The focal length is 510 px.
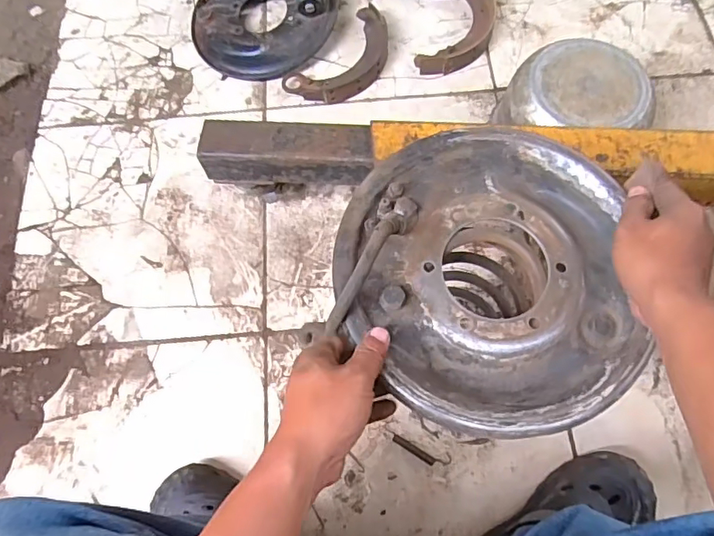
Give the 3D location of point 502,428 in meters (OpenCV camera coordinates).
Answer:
(0.110, 0.121, 0.392)

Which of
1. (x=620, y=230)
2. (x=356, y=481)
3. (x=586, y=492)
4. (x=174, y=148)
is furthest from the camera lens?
(x=174, y=148)

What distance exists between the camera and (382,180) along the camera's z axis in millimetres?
465

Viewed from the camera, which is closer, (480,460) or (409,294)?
(409,294)

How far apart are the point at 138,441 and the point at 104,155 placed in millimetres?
477

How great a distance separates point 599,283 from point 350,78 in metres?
0.586

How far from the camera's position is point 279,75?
2.947 feet

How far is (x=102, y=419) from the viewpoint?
71.4 centimetres

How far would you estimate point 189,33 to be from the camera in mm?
942

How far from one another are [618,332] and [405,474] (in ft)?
1.156

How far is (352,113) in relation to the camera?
88.2cm

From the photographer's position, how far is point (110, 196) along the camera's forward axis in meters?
0.839

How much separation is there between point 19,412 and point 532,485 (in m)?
0.704

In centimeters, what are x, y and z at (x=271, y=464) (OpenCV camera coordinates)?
(-5.2, 12.0, 31.6)

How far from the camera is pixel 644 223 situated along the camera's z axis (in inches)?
15.55

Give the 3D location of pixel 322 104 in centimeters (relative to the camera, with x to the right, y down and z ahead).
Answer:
(-6.0, -28.0, 87.8)

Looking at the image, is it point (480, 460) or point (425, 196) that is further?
point (480, 460)

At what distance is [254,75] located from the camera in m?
0.901

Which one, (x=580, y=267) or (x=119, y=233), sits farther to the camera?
(x=119, y=233)

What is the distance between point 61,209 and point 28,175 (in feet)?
0.301

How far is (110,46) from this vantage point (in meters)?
0.948

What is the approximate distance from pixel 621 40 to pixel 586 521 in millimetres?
797

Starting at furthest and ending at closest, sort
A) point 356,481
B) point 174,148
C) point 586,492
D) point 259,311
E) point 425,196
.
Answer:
point 174,148
point 259,311
point 356,481
point 586,492
point 425,196
